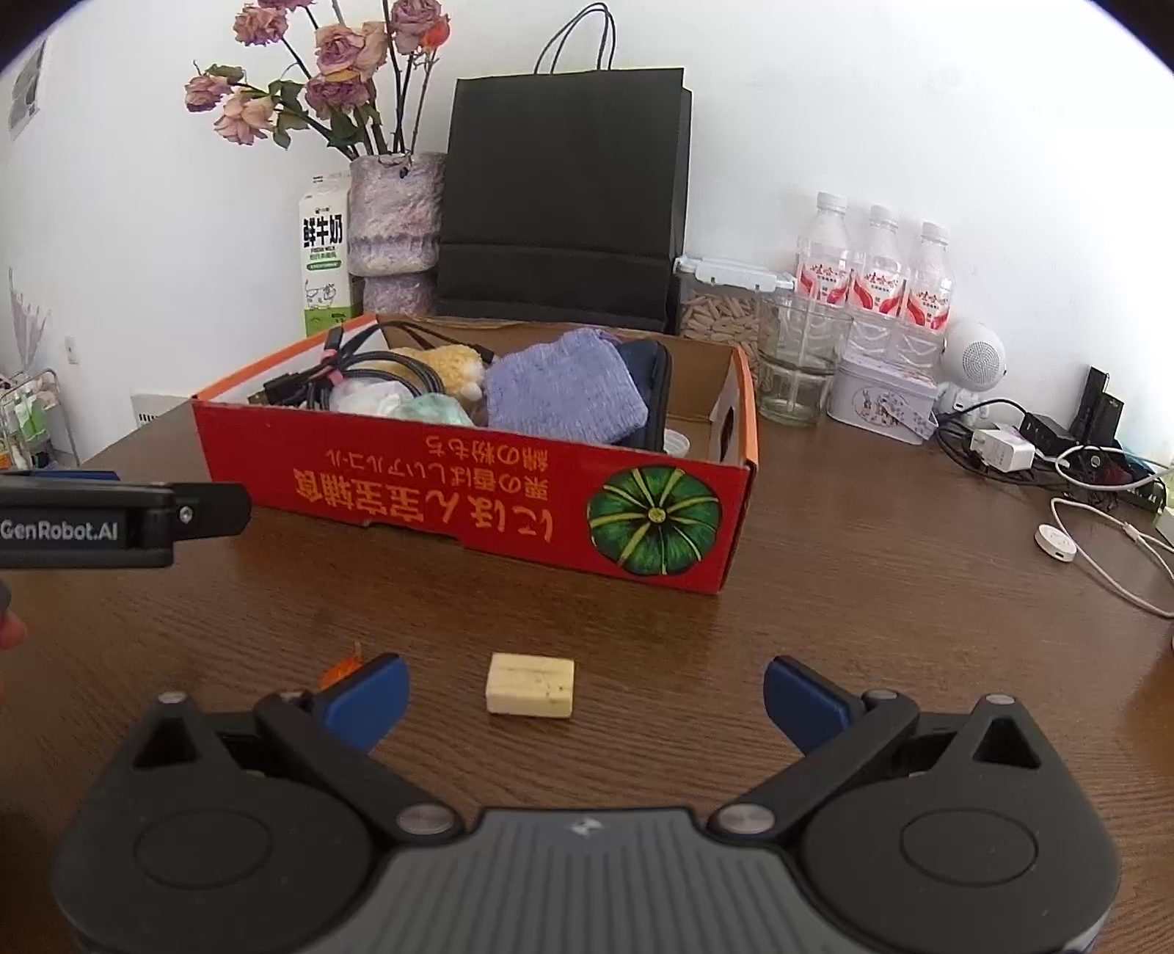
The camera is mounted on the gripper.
the small cream block at column 523, row 684 depth value (cm) ... 19.1
estimated width of the small cream block at column 523, row 684 (cm) ... 3.1
